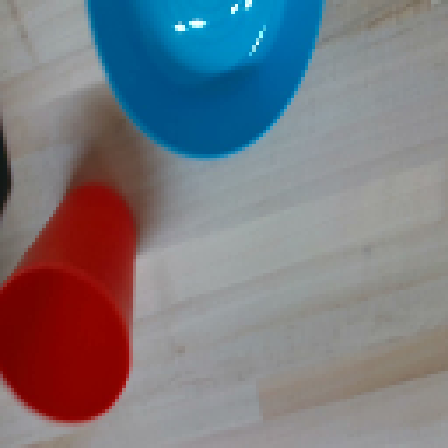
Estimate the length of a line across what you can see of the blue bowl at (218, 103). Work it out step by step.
Real size ≈ 9.9 cm
Opposite edges: (110, 78), (299, 78)
Apparent size = 299 − 110 = 189 px
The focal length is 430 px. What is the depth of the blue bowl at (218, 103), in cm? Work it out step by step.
Depth = focal length × real size / apparent size = 430 × 9.9 / 189 = 22.5 cm
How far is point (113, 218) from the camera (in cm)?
25.6
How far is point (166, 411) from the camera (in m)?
0.345
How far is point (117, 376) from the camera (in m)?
0.229
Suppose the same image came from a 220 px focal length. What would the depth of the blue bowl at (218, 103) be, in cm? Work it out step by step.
Depth = focal length × real size / apparent size = 220 × 9.9 / 189 = 11.5 cm
